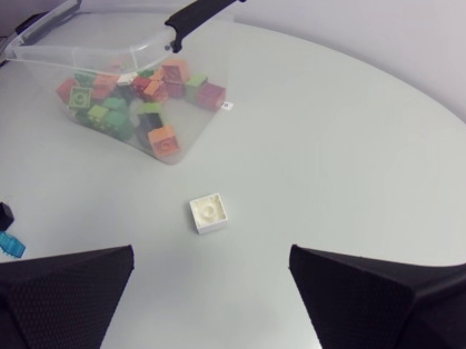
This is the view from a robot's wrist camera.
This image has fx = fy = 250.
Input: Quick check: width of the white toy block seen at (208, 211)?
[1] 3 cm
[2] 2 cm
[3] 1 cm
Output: [1]
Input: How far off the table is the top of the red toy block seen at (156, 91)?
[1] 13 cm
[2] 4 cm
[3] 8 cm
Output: [1]
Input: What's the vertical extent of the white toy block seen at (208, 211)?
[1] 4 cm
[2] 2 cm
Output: [2]
